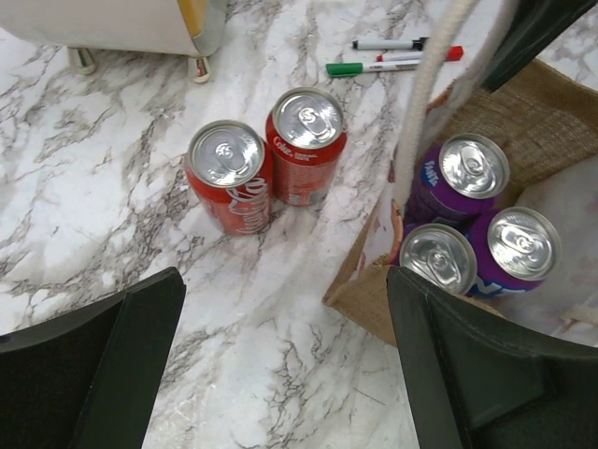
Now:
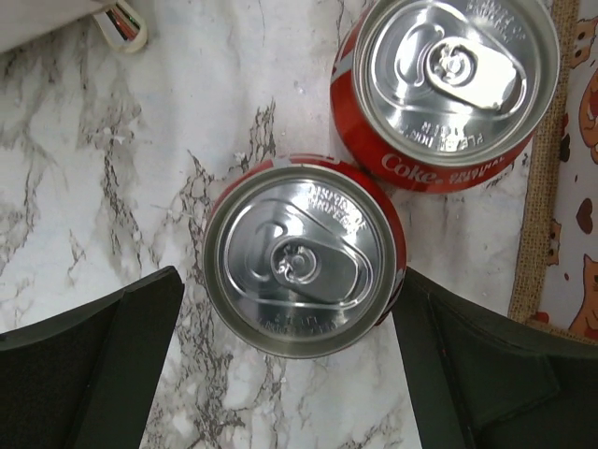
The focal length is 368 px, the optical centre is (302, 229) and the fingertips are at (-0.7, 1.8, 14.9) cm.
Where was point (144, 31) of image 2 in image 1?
[208, 76]
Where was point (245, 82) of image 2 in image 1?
[244, 119]
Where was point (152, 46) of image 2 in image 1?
[208, 84]
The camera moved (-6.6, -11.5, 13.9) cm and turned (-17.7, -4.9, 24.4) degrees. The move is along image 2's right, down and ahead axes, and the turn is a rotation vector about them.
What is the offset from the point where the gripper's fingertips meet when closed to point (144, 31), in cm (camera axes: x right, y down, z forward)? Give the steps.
Match in image 1: (208, 76)
Lens distortion: small
Corrected for the turn = (208, 76) rotated by (17.7, 4.9, -24.4) degrees = (138, -12)
Disparity in y = -12 - 31 = -43 px
Pixels from centre = -12 - 229 = -241 px
Depth = (focal length × move down - pixels from centre × move ahead) / disparity = (368 × (-11.5) - (-241) × 13.9) / (-43) = (-4232 - (-3349.9)) / (-43) = -882.1 / (-43) = 20.5 cm
Right of the camera ≈ -8.9 cm
Down from the camera ≈ -11.2 cm
Offset = (right, down, depth) - fingertips = (-8.9, -11.2, 20.5) - (-0.7, 1.8, 14.9) = (-8.2, -13.0, 5.6) cm
Between the fingers? no
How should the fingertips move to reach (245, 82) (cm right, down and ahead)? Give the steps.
Match in image 1: (244, 119)
Lens distortion: small
Corrected for the turn = (244, 119) rotated by (17.7, 4.9, -24.4) degrees = (198, 19)
Disparity in y = 19 - 82 = -63 px
Pixels from centre = 19 - 229 = -210 px
Depth = (focal length × move down - pixels from centre × move ahead) / disparity = (368 × (-11.5) - (-210) × 13.9) / (-63) = (-4232 - (-2919)) / (-63) = -1313 / (-63) = 20.8 cm
Right of the camera = (x - centre x) × depth / focal length = (245 - 302) × 20.8 / 368 = -3.2 cm
Down from the camera = (y - centre y) × depth / focal length = (82 - 229) × 20.8 / 368 = -8.3 cm
Offset = (right, down, depth) - fingertips = (-3.2, -8.3, 20.8) - (-0.7, 1.8, 14.9) = (-2.5, -10.1, 5.9) cm
Between the fingers? no
